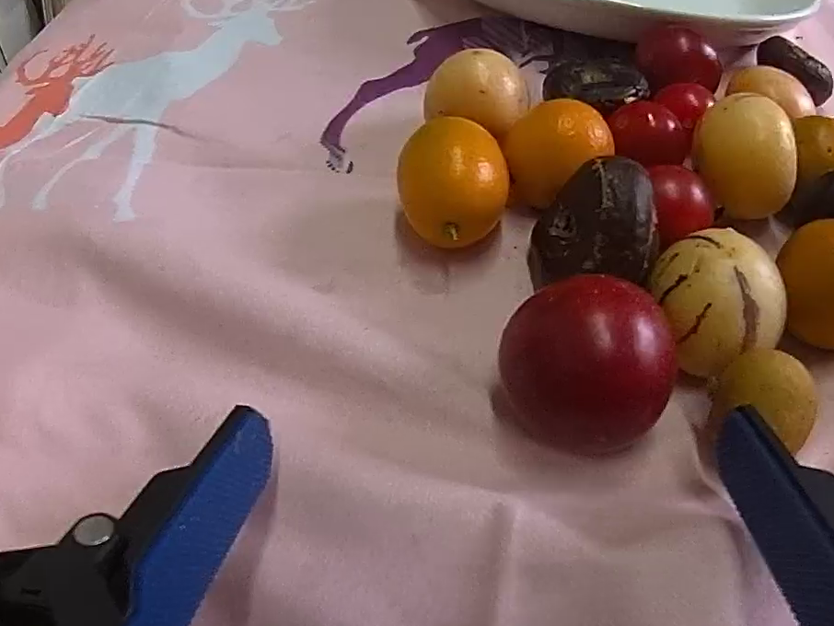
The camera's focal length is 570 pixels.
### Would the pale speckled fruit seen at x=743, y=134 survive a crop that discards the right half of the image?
no

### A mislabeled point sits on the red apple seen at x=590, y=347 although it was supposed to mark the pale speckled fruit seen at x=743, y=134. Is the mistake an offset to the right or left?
left

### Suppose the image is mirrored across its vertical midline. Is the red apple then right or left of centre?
left

